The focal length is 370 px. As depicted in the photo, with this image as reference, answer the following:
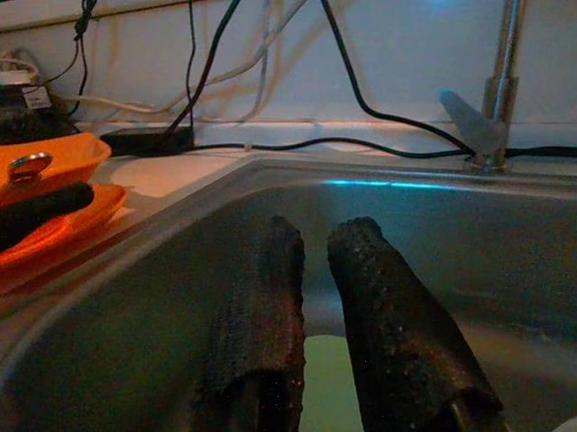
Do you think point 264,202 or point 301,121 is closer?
point 264,202

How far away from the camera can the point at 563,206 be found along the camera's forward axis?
30.8 centimetres

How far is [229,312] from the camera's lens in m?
0.064

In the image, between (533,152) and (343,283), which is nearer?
(343,283)

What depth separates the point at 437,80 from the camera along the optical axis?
1.302 feet

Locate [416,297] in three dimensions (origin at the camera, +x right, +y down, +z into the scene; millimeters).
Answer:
(23, 16, 65)

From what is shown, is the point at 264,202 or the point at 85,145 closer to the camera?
the point at 85,145

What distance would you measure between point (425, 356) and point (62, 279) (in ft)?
0.742

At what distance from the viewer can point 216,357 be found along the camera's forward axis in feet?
0.192

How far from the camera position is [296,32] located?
0.432 metres

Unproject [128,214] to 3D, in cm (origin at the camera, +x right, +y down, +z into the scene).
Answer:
(-13.9, 0.2, 31.3)

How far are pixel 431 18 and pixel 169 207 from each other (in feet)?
1.074

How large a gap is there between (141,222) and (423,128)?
31.1cm

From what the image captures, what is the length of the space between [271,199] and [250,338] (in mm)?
323

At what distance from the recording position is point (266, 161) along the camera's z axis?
43.3cm

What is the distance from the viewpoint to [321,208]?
383mm

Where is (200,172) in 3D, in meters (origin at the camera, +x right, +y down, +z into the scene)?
(-0.103, -0.048, 0.423)

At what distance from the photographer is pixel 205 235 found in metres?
0.319

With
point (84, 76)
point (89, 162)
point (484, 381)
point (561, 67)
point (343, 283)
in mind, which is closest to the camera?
point (484, 381)

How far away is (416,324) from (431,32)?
40.3cm

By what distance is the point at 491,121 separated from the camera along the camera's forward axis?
32.0 centimetres

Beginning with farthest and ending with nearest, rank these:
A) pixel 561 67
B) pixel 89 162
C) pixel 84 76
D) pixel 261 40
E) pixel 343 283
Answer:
1. pixel 84 76
2. pixel 261 40
3. pixel 561 67
4. pixel 89 162
5. pixel 343 283

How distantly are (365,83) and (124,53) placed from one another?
377 millimetres
